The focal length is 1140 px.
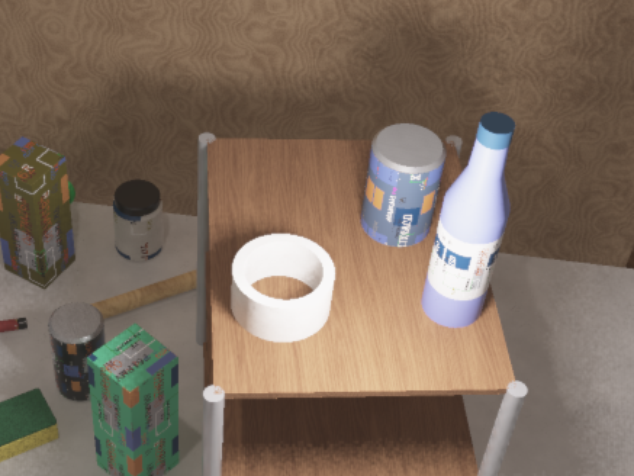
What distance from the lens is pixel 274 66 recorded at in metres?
1.588

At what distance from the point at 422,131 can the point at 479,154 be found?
17.0 cm

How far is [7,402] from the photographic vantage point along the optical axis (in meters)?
1.380

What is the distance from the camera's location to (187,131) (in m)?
1.684

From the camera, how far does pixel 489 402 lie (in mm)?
1489

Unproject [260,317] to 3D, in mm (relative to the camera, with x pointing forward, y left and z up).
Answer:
(1056, 53, -73)

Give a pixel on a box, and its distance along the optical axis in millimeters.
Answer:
(32, 211), 1458 millimeters

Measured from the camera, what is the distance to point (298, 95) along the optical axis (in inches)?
63.79

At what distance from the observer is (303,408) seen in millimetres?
1235

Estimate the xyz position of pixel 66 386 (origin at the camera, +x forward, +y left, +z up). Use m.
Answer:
(1.414, 0.313, -0.185)

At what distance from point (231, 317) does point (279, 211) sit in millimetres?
157

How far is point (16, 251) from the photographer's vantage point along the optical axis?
1537 millimetres

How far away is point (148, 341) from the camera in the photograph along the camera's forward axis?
124.7cm
